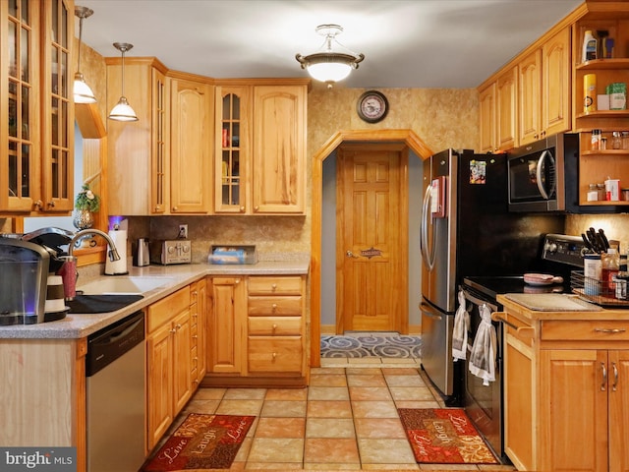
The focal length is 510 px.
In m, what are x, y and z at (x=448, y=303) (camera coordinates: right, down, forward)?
(0.95, 0.48, 3.63)

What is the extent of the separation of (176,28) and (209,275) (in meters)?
1.76

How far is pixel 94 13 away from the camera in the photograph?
2.88 metres

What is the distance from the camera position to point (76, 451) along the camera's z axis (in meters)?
1.88

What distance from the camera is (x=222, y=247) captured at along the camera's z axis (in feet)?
14.3

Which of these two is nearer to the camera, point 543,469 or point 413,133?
point 543,469

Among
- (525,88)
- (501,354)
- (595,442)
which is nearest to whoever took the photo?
(595,442)

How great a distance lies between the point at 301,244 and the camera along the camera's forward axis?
4.59 m

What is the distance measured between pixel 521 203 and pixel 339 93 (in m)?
2.00

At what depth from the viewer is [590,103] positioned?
2842mm

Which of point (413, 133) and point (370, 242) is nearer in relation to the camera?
point (413, 133)

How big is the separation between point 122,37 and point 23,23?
4.30ft

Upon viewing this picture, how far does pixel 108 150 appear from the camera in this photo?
3740mm

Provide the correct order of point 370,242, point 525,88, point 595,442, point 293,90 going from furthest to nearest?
1. point 370,242
2. point 293,90
3. point 525,88
4. point 595,442

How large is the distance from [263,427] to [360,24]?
2.55 meters

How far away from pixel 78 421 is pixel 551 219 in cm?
319

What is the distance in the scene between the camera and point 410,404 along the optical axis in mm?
3664

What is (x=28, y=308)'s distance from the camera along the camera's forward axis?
194cm

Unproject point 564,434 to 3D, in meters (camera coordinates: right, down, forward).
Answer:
(1.13, 0.90, 2.32)

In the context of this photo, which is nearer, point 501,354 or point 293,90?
point 501,354

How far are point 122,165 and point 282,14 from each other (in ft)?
5.50

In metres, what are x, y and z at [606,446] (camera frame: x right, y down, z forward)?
(1.32, 0.95, 2.31)

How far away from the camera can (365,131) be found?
15.0 ft
